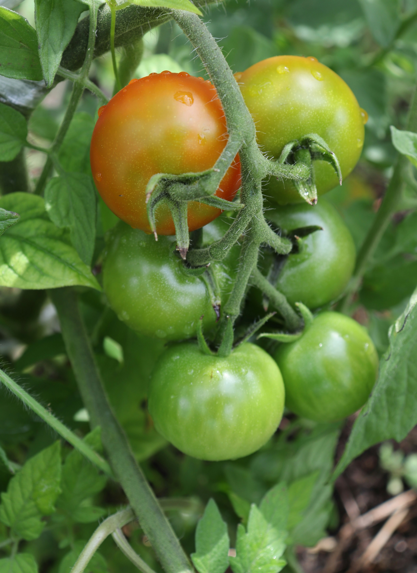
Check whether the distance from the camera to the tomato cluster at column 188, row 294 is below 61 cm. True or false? True.
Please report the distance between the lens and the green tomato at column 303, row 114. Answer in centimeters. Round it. 28 cm.
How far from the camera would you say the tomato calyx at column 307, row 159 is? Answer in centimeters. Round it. 28 cm.
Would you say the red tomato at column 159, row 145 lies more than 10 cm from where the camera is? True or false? True.
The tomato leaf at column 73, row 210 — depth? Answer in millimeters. 296 mm.
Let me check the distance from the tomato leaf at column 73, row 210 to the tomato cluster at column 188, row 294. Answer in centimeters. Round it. 6 cm.
